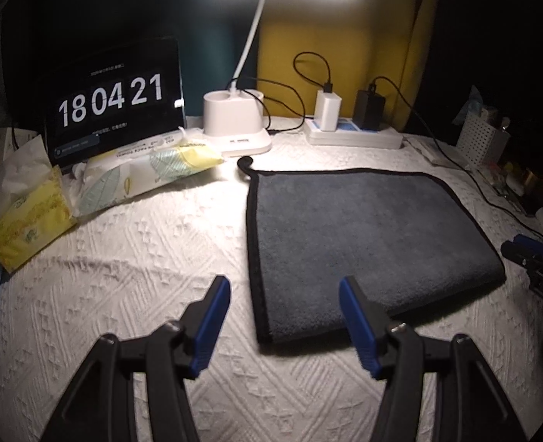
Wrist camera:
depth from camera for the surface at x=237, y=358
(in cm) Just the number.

14.3

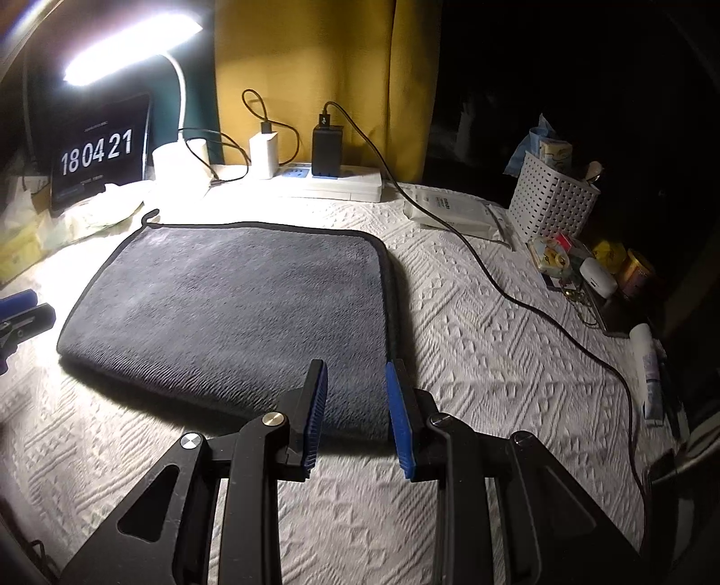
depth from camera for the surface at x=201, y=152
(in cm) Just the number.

32.6

